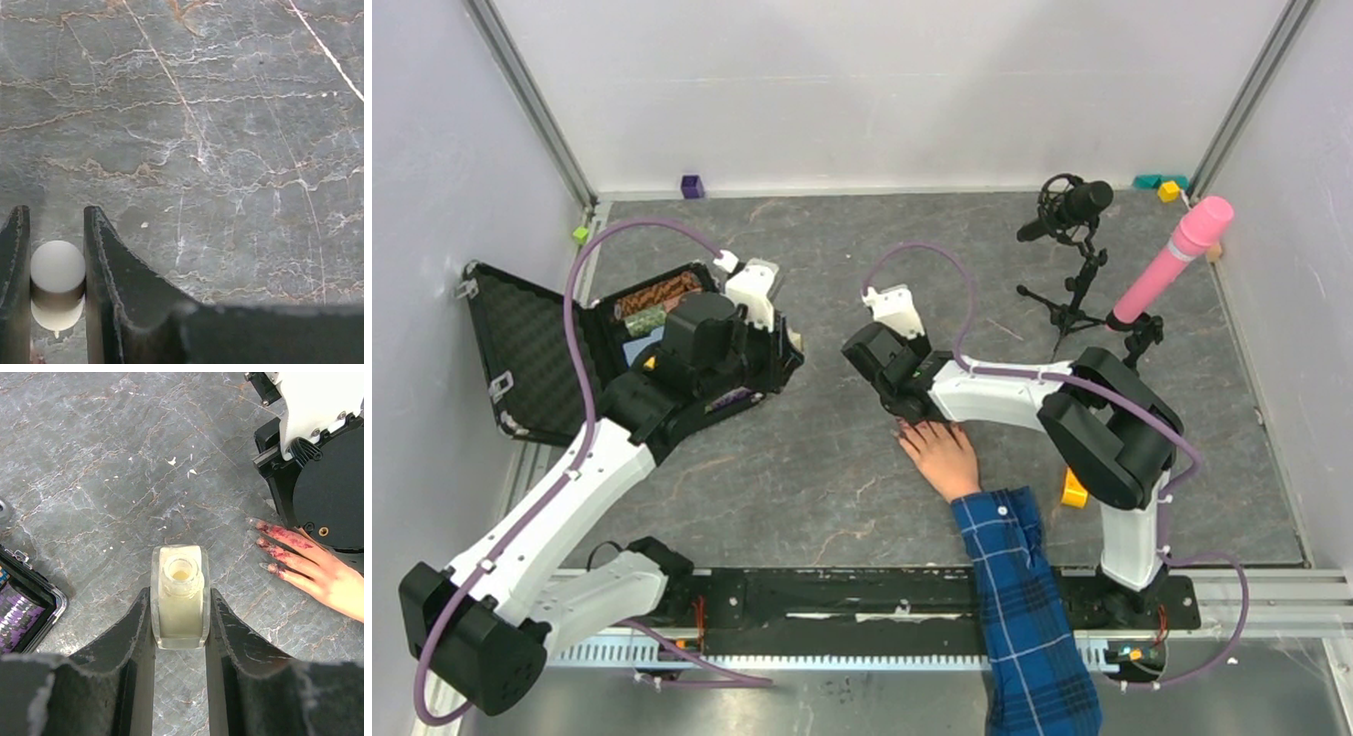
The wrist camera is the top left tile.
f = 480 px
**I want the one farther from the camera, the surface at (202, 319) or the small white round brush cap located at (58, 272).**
Farther: the small white round brush cap located at (58, 272)

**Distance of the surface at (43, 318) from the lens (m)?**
It's 0.126 meters away.

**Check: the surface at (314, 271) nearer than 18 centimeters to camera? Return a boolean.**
false

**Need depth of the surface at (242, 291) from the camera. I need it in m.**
It's roughly 0.229 meters from the lens.

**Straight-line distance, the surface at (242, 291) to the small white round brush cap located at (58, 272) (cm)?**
My estimate is 12.7 centimeters.

